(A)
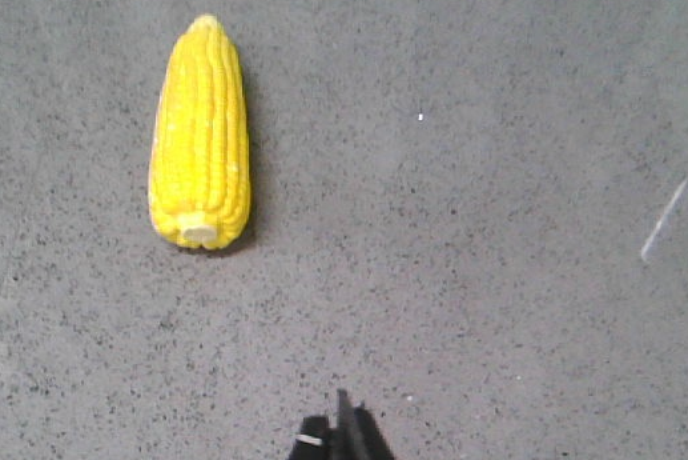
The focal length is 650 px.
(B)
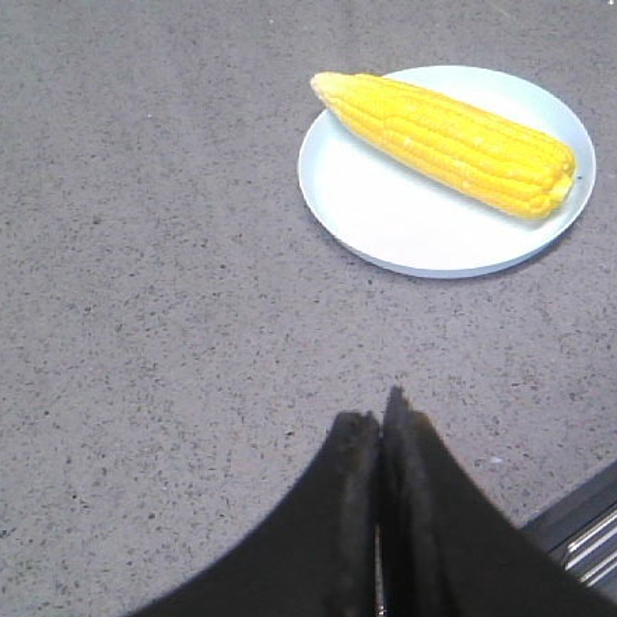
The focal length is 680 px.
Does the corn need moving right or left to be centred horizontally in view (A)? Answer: Right
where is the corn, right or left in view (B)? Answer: Right
